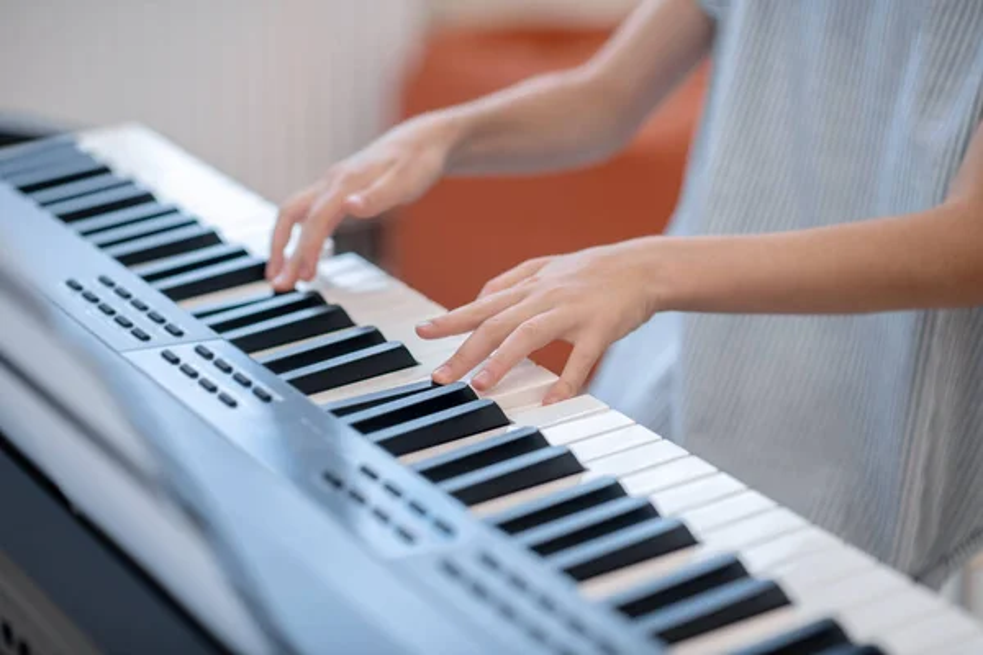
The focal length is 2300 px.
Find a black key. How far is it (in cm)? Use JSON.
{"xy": [715, 609], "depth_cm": 129.0}
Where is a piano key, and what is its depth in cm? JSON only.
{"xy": [623, 549], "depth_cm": 133.6}
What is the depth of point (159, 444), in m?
1.399
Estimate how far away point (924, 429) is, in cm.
174.3
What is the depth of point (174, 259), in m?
1.718
